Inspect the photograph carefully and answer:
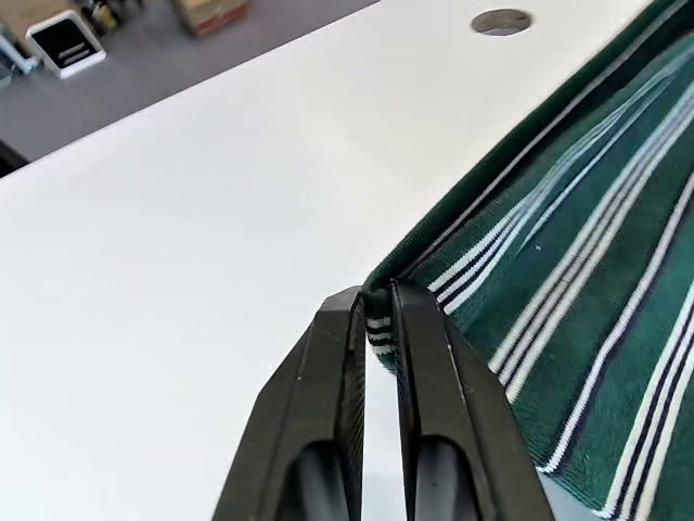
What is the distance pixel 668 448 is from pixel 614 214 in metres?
0.112

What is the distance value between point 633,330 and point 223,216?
258 millimetres

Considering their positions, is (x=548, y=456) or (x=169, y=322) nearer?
(x=548, y=456)

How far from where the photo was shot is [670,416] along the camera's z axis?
135 mm

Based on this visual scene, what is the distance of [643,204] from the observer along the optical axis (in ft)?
0.578

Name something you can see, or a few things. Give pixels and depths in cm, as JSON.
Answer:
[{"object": "hem", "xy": [373, 316], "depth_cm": 9.8}]

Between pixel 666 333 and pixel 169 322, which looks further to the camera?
pixel 169 322

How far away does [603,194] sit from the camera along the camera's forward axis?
6.93 inches

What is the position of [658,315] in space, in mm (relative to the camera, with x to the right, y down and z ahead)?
(140, 17, 152)

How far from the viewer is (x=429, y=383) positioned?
6.0 centimetres

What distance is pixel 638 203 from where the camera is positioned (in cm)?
17.6

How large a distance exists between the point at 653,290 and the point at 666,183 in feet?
0.227

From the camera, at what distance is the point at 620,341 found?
0.485 ft

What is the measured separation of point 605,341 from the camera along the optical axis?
0.485 feet

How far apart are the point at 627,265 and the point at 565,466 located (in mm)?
101

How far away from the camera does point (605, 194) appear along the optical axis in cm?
17.6

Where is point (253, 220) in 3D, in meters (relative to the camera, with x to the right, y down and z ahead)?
(-0.077, -0.043, 0.242)
